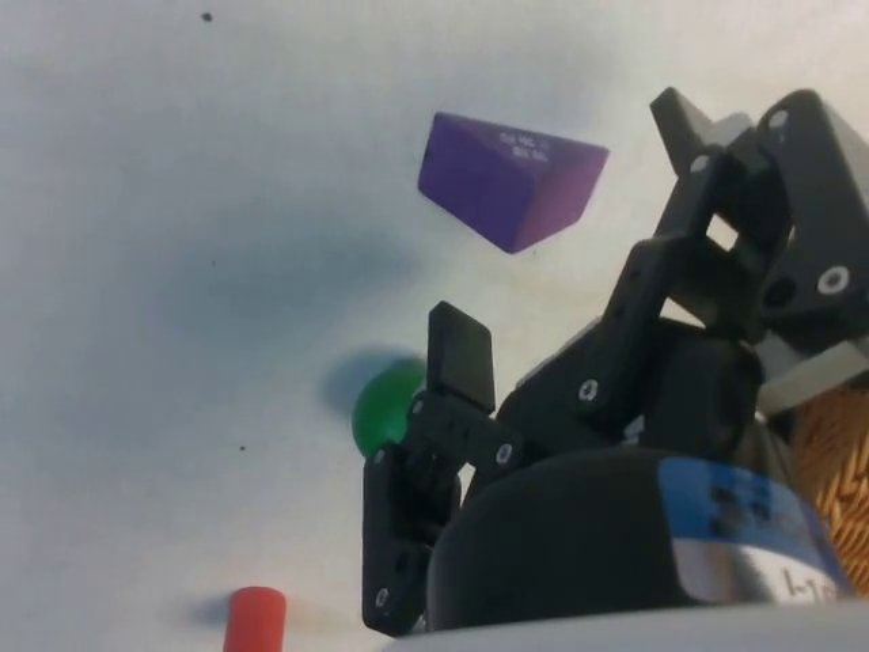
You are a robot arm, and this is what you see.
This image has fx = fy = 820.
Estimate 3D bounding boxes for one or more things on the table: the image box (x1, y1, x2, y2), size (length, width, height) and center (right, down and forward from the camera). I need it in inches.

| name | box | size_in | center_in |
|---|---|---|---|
| purple triangular block | [418, 113, 608, 253] | [2.2, 1.1, 1.2] | [1.0, -1.7, 10.3] |

